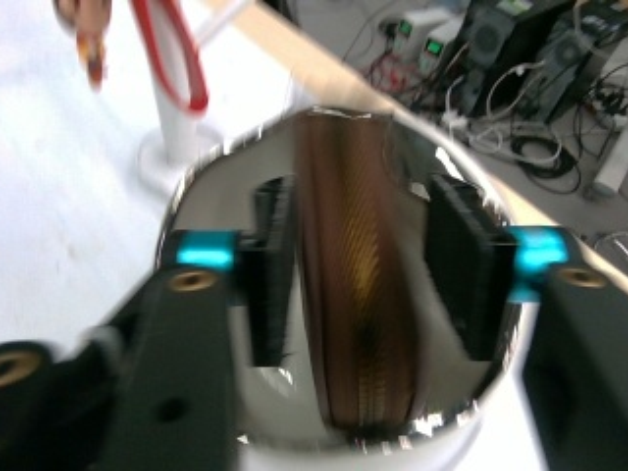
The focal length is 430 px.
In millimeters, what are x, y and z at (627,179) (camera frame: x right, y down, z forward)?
(1027, -184, 1357)

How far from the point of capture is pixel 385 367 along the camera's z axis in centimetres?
11.0

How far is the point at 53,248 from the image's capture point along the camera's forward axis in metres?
0.24

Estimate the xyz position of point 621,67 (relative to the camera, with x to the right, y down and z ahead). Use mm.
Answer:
(1218, -666, 1639)

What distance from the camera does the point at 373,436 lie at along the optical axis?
110 millimetres

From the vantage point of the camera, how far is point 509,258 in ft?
0.27

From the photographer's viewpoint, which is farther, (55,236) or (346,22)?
(346,22)

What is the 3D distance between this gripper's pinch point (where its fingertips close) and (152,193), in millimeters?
195

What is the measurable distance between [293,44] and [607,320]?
16.05 inches

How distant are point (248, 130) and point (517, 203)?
21.1 centimetres

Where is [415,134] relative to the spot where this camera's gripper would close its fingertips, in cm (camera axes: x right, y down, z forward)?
(2.2, -4.0, 3.0)

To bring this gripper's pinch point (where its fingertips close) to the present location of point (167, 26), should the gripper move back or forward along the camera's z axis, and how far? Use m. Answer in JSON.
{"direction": "forward", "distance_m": 0.068}

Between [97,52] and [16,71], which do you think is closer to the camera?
[97,52]

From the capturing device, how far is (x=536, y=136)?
143.5cm

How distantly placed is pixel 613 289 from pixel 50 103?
35.7cm

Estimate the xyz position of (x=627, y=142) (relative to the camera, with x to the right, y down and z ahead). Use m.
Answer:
(1.037, -0.309, 1.370)

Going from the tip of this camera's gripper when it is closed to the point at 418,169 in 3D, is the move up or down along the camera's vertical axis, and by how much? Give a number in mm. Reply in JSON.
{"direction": "up", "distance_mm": 28}

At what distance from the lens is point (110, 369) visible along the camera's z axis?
6.6 centimetres

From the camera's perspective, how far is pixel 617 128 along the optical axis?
4.885 ft

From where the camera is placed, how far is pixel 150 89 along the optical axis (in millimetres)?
334

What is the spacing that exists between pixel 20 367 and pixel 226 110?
294mm

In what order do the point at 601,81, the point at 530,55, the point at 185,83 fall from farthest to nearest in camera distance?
the point at 601,81 → the point at 530,55 → the point at 185,83

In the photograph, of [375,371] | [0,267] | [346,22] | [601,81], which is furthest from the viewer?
[346,22]

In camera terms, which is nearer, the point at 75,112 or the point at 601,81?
the point at 75,112

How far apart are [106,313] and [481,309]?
191mm

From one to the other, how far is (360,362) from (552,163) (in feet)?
4.88

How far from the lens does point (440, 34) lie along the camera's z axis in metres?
1.57
